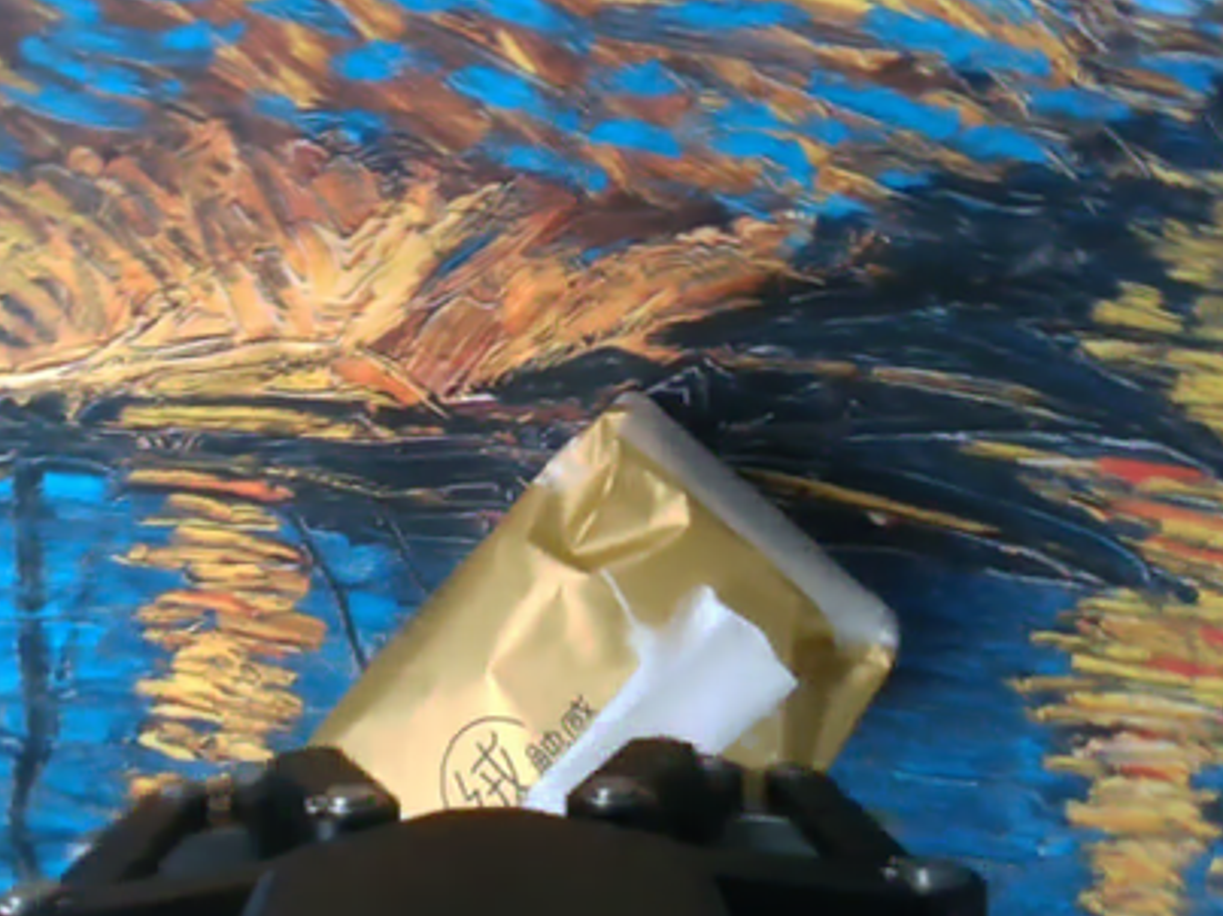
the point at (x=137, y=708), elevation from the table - 0.0 cm
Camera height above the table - 34.1 cm
